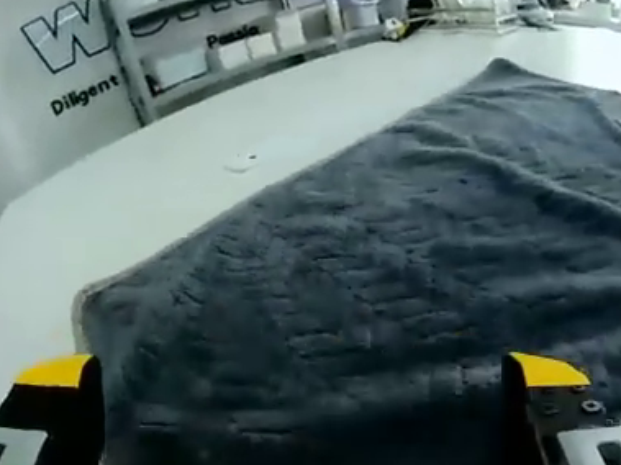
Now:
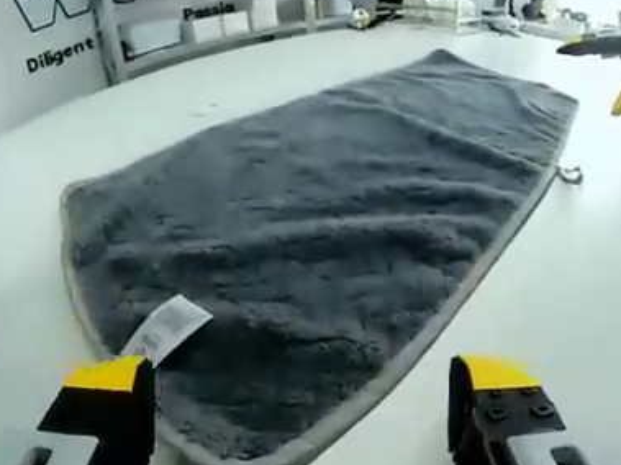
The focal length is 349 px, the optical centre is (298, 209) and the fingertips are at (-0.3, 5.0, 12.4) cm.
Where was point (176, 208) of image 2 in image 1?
[221, 347]
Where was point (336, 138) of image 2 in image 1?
[422, 207]
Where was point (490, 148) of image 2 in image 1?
[608, 205]
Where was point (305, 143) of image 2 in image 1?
[383, 218]
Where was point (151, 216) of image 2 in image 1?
[190, 358]
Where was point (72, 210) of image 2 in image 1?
[89, 331]
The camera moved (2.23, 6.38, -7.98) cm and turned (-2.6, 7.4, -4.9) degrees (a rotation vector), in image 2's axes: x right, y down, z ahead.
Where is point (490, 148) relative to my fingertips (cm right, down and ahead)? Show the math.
In image 1: (608, 205)
Lens distortion: too large to triangulate
Depth ≈ 28.7 cm
Right of the camera ≈ 18.0 cm
Down from the camera ≈ -5.8 cm
Offset = (right, down, depth) − fingertips = (18.0, -5.8, 28.7) − (-0.3, 5.0, 12.4) = (18.3, -10.8, 16.3) cm
Between the fingers? no
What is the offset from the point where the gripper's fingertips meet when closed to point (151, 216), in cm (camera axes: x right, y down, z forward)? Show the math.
In image 1: (190, 358)
Lens distortion: too large to triangulate
Depth ≈ 24.7 cm
Right of the camera ≈ -11.1 cm
Down from the camera ≈ 0.6 cm
Offset = (right, down, depth) − fingertips = (-11.1, 0.6, 24.7) − (-0.3, 5.0, 12.4) = (-10.8, -4.4, 12.3) cm
Between the fingers? no
